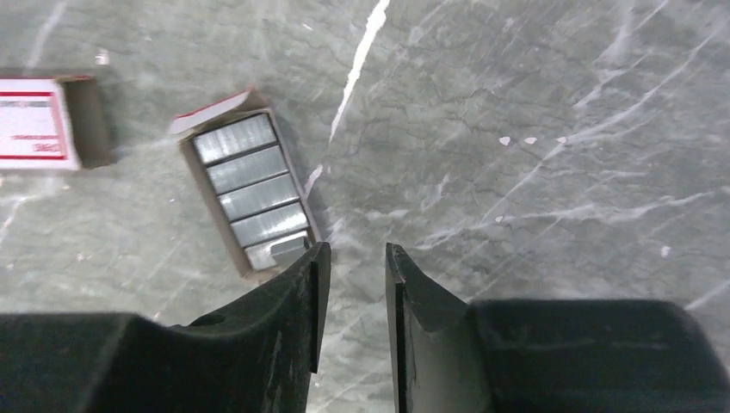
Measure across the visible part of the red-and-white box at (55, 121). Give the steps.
Physical size ≈ 3.7 cm
Edge pixels: (55, 77), (55, 169)
Apparent size = 169 − 77 = 92 px
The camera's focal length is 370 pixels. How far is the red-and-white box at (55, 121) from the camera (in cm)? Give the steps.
Distance from the camera = focal length × physical size / apparent size = 370 × 3.7 / 92 = 14.9 cm
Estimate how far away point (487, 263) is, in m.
0.177
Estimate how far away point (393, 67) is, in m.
0.153
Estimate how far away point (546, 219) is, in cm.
16.9
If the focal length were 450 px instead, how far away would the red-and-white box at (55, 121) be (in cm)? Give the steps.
Distance from the camera = focal length × physical size / apparent size = 450 × 3.7 / 92 = 18.1 cm
